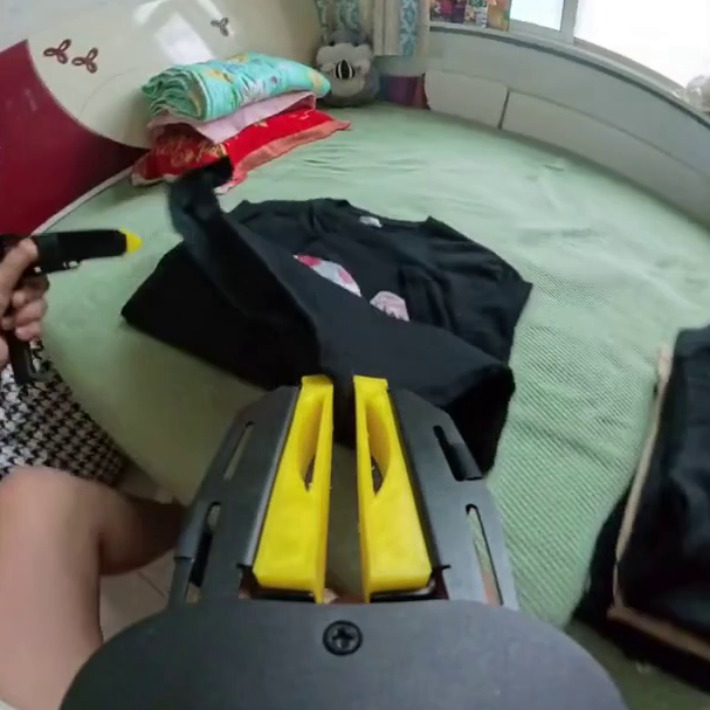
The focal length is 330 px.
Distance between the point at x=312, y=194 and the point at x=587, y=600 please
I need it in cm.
85.8
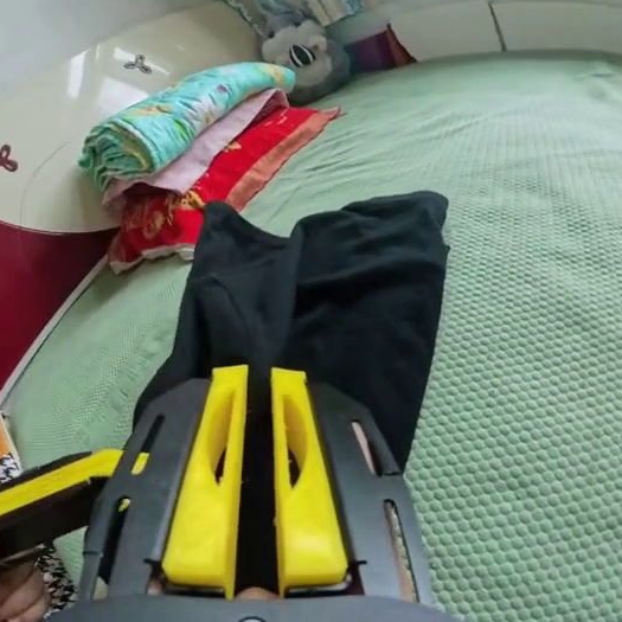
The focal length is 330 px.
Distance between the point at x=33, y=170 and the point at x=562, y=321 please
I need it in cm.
112.9
